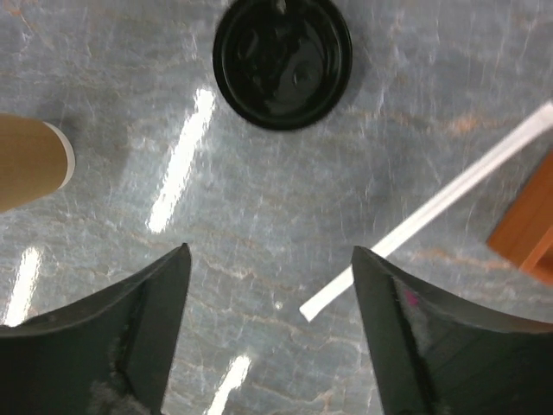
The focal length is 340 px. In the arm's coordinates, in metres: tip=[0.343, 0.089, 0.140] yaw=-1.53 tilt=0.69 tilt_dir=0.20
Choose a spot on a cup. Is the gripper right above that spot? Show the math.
Cup: at (30, 169)
Going straight down, the gripper lands at: (293, 204)
Gap right in the picture ~ -0.185 m
Gap up in the picture ~ 0.033 m
Picture right, in the arm's axes = (cos(yaw), sin(yaw)) = (cos(-1.53), sin(-1.53)) = (0.041, -0.999)
Picture up, in the arm's axes = (-sin(yaw), cos(yaw)) = (0.999, 0.041)
Move = gap right * picture right + gap up * picture up = -0.185 * (0.041, -0.999) + 0.033 * (0.999, 0.041) = (0.025, 0.186) m
New position = tip + move = (0.343, 0.089) + (0.025, 0.186) = (0.368, 0.275) m
Length of the move = sqrt(0.025**2 + 0.186**2) = 0.188 m
Lined up (within 0.02 m)? 0.188 >= 0.02, so no
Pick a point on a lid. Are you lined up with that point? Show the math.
Lid: at (282, 60)
Going straight down, the gripper lands at: (293, 204)
Gap right in the picture ~ -0.006 m
Gap up in the picture ~ 0.104 m
Picture right, in the arm's axes = (cos(yaw), sin(yaw)) = (cos(-1.53), sin(-1.53)) = (0.041, -0.999)
Picture up, in the arm's axes = (-sin(yaw), cos(yaw)) = (0.999, 0.041)
Move = gap right * picture right + gap up * picture up = -0.006 * (0.041, -0.999) + 0.104 * (0.999, 0.041) = (0.104, 0.010) m
New position = tip + move = (0.343, 0.089) + (0.104, 0.010) = (0.447, 0.099) m
Length of the move = sqrt(0.104**2 + 0.010**2) = 0.104 m
Lined up (within 0.02 m)? 0.104 >= 0.02, so no
